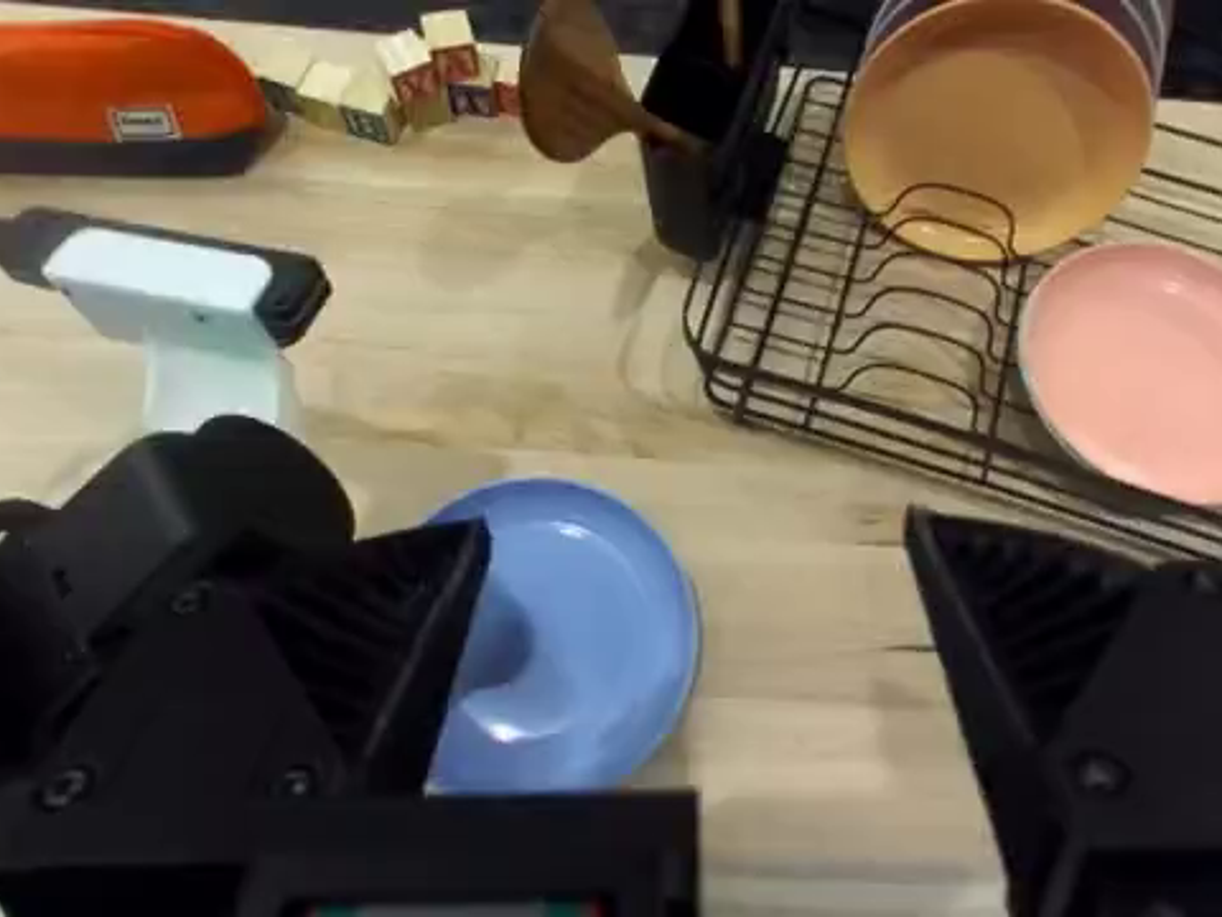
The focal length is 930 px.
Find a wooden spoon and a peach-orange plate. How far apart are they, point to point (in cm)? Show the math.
Wooden spoon: pixel (584, 90), depth ~ 42.7 cm
Peach-orange plate: pixel (999, 115), depth ~ 56.2 cm
Difference across the image ~ 23.9 cm
Depth difference = 56.2 - 42.7 = 13.5 cm
Straight-line distance = sqrt(difference across the image**2 + depth difference**2) = sqrt(23.9**2 + 13.5**2) = 27.4 cm
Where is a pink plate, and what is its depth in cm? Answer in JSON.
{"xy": [1169, 370], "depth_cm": 57.6}
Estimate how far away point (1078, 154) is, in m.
0.564
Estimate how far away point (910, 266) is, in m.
0.625
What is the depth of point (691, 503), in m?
0.553
